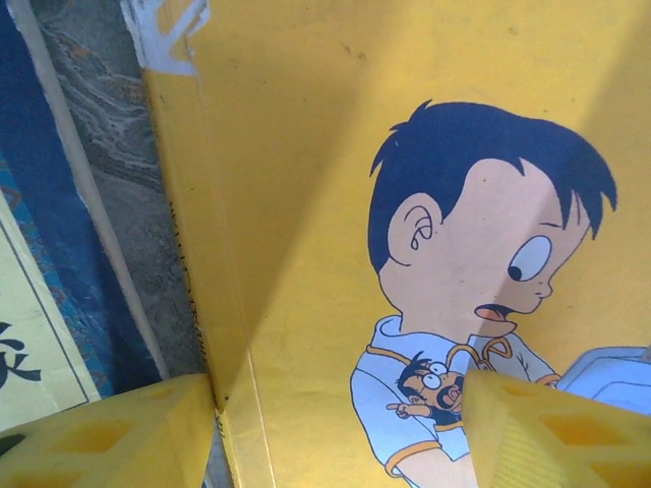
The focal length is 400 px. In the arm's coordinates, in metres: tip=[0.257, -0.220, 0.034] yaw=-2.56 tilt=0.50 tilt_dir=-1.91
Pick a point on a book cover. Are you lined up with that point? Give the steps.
Book cover: pixel (408, 182)
Spot straight below the gripper: (334, 392)
Error right in the image: about 0.012 m
Error up in the image: about 0.049 m
Image right, in the arm's axes = (cos(yaw), sin(yaw)) = (cos(-2.56), sin(-2.56)) = (-0.836, -0.549)
Image up, in the arm's axes = (-sin(yaw), cos(yaw)) = (0.549, -0.836)
Move = error right * image right + error up * image up = 0.012 * (-0.836, -0.549) + 0.049 * (0.549, -0.836) = (0.017, -0.048) m
Target = tip + move = (0.257, -0.220) + (0.017, -0.048) = (0.274, -0.268) m
Length of the move = sqrt(0.017^2 + (-0.048)^2) = 0.051 m
Lined up (within 0.02 m)? 0.051 >= 0.02, so no
